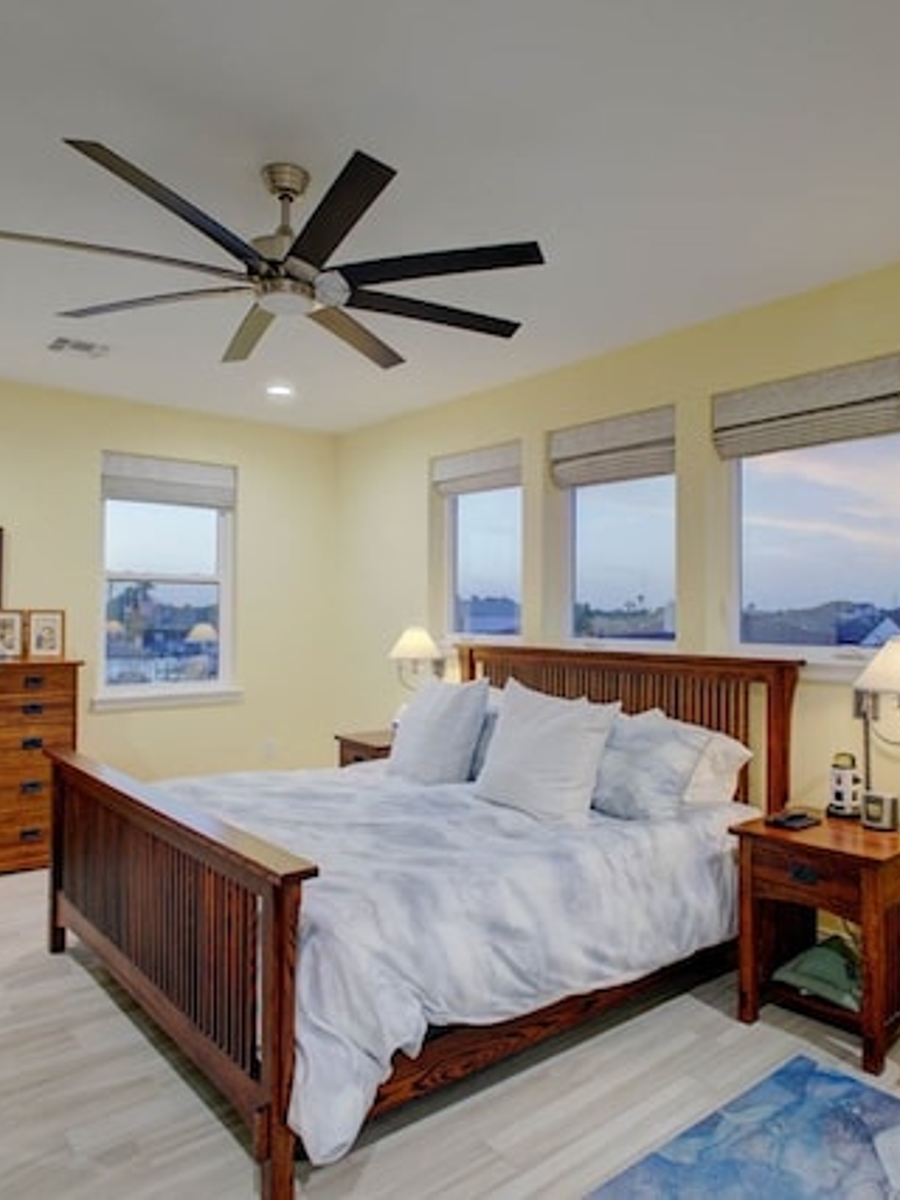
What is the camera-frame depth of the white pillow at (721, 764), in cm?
331.1
